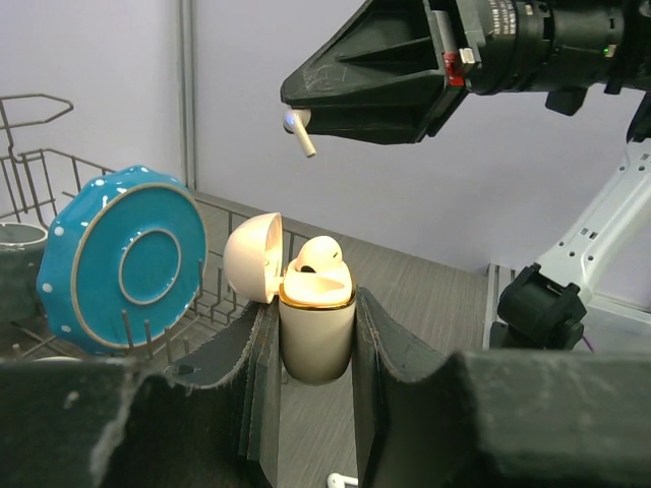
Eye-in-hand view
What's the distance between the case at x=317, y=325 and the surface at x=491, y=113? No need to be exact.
It comes to 69 cm.
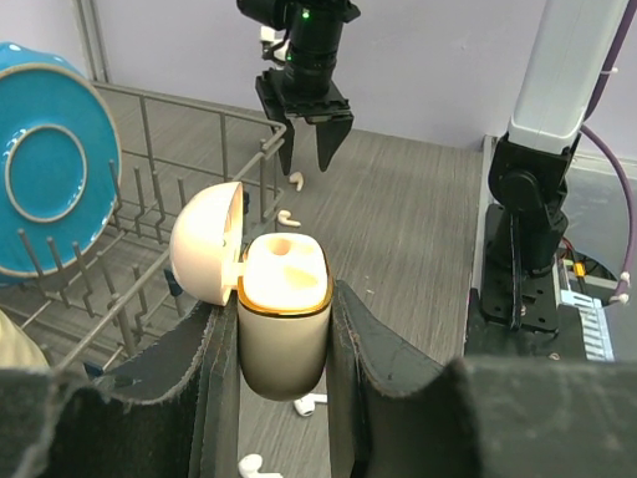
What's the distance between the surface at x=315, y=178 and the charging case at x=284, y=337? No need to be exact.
It comes to 56 cm.
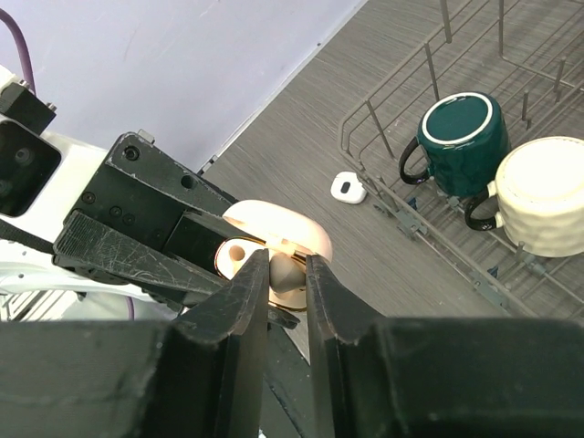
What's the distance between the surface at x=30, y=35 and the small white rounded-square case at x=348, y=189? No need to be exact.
It comes to 49 cm.
